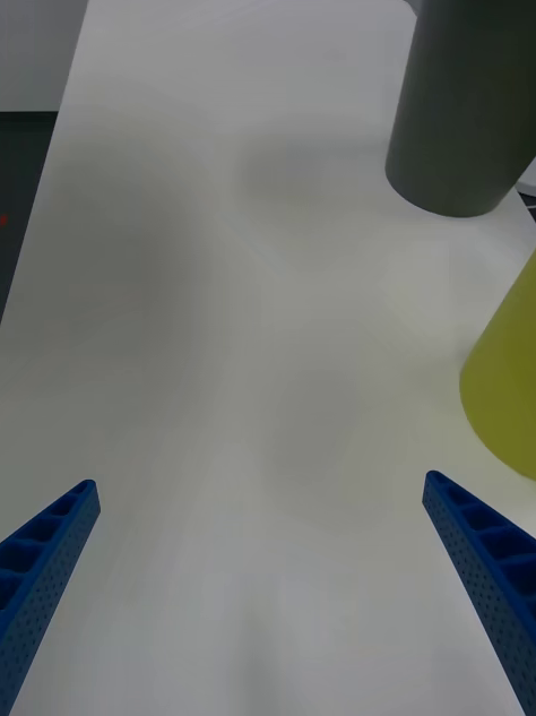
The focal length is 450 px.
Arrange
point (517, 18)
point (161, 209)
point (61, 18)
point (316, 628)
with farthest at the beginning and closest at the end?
point (61, 18) → point (161, 209) → point (517, 18) → point (316, 628)

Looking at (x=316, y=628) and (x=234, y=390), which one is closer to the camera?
(x=316, y=628)

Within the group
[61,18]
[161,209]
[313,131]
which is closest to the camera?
[161,209]

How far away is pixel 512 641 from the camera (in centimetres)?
10.9

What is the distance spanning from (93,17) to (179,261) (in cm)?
56.1

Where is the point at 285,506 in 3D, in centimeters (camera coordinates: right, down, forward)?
(1.4, 11.4, 34.2)

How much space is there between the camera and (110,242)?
1.503 feet

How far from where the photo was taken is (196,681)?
27.6cm

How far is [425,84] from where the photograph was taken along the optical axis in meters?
0.458

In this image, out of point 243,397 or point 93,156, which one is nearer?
point 243,397

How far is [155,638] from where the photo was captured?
28.5 centimetres

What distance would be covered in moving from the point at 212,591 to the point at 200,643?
1.24 inches

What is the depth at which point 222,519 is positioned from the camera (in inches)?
13.00

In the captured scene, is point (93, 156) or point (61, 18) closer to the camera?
point (93, 156)

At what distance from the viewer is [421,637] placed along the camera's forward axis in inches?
12.20

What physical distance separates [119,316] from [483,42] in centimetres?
41.6

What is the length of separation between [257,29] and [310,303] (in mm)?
595

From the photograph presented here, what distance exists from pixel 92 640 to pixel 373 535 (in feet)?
0.682

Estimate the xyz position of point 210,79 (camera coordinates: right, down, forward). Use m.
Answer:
(-0.086, -0.418, 0.662)

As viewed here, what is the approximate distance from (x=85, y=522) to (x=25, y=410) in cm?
24.8

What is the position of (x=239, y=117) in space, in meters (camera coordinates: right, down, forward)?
(-0.040, -0.337, 0.619)

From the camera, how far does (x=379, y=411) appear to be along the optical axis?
39.9 centimetres

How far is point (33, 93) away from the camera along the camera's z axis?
5.545 ft
